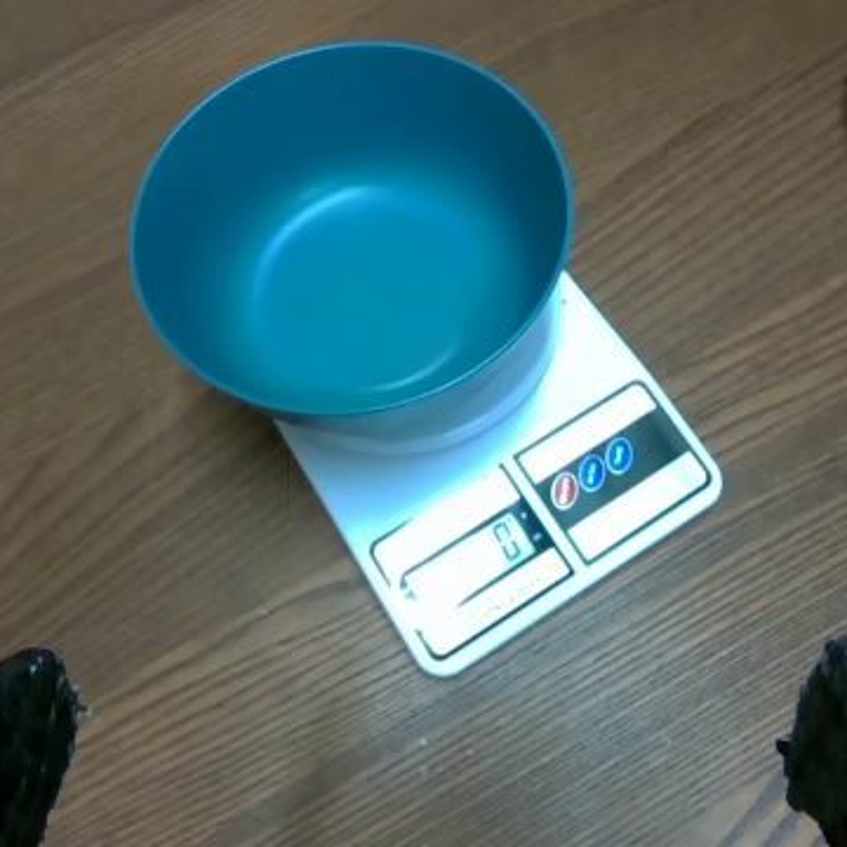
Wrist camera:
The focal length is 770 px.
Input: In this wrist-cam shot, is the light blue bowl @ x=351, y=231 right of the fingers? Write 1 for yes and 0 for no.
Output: 0
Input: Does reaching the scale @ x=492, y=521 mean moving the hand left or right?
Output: right
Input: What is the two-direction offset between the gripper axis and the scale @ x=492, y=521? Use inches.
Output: 0.8 inches right, 4.2 inches down
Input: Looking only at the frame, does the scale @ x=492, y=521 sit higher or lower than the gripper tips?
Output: higher
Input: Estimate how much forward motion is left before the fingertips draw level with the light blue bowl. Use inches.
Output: about 11.4 inches
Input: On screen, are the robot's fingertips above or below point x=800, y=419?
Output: below
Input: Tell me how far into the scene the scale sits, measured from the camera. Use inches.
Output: about 12.8 inches
